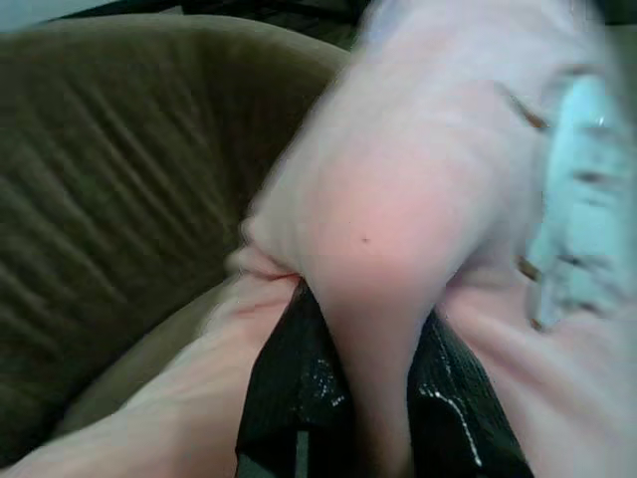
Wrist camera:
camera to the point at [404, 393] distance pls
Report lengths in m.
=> about 0.064 m
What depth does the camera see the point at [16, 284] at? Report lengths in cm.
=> about 44.6 cm
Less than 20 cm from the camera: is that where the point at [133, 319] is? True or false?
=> false
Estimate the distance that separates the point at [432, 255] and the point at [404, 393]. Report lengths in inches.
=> about 0.9 in
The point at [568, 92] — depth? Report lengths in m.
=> about 0.124 m
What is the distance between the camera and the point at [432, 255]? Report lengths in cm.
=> about 6.6 cm
